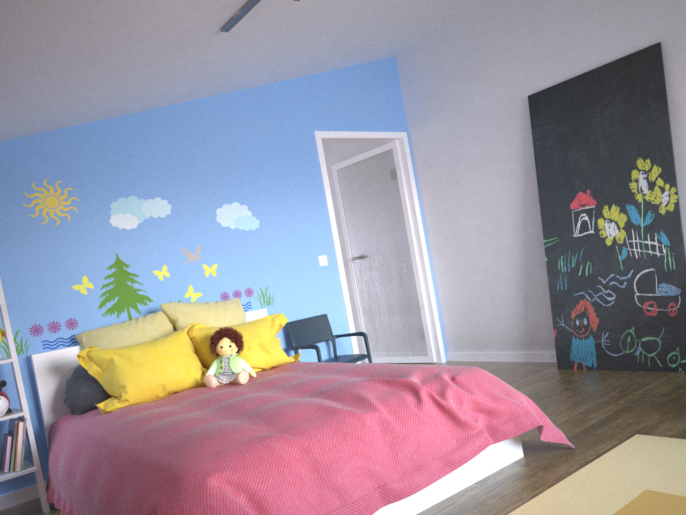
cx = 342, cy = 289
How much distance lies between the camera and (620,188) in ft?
12.7

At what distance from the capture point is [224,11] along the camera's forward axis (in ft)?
8.91

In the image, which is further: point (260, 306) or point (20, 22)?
point (260, 306)

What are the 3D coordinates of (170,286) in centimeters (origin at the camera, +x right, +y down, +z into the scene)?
(-115, -2, 396)

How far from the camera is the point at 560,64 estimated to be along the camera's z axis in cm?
419

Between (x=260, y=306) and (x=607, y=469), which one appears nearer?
(x=607, y=469)

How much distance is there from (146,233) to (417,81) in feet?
9.18

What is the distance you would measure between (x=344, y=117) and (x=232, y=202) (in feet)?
4.43

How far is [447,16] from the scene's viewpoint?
4564 mm

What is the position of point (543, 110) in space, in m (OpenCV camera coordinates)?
(1.45, -1.30, 4.29)

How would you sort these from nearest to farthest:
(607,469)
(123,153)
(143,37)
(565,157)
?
(607,469) < (143,37) < (123,153) < (565,157)

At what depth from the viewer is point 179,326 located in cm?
365

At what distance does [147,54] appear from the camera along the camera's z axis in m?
2.90

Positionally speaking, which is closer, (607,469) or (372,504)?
(372,504)

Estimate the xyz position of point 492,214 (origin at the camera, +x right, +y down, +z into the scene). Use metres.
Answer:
(1.22, -0.62, 4.84)

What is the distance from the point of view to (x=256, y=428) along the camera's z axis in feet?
7.11

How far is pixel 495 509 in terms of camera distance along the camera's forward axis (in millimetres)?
2178

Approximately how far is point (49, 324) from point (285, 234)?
177 centimetres

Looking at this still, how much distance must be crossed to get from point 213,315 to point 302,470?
6.40 feet

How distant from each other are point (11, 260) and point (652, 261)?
3.87 m

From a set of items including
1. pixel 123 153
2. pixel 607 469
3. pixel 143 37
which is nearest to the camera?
pixel 607 469

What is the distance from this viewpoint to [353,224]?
6.01 m

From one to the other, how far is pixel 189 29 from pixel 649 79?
9.11ft
